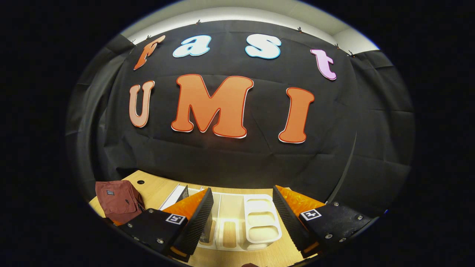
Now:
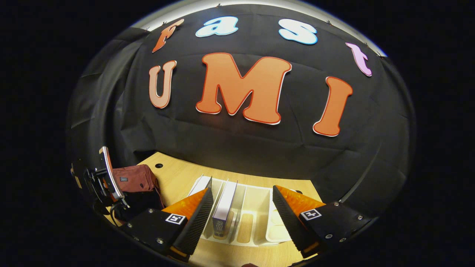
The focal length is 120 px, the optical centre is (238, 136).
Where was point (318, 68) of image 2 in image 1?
[279, 81]
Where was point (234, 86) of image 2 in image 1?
[203, 105]
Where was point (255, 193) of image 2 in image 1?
[233, 203]
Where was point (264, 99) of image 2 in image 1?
[230, 116]
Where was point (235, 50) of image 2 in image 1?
[205, 71]
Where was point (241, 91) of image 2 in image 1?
[209, 109]
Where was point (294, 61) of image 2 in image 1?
[257, 77]
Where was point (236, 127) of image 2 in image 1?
[208, 143]
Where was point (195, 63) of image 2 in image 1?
[170, 83]
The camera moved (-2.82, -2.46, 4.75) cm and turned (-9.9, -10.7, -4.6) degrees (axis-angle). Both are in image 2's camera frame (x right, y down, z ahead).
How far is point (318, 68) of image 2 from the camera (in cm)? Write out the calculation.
Match in image 1: (279, 81)
Lens distortion: too large to triangulate
Estimated depth: about 31.9 cm
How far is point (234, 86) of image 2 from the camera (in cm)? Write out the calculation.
Match in image 1: (203, 105)
Lens distortion: too large to triangulate
Estimated depth: about 41.5 cm
